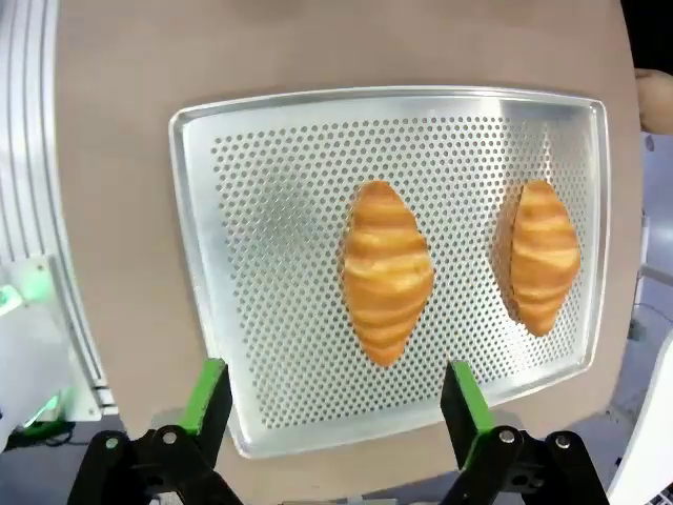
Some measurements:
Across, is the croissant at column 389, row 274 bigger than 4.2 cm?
Yes

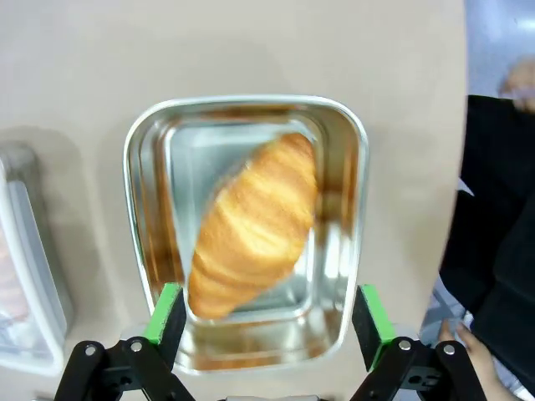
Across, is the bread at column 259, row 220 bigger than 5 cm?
Yes

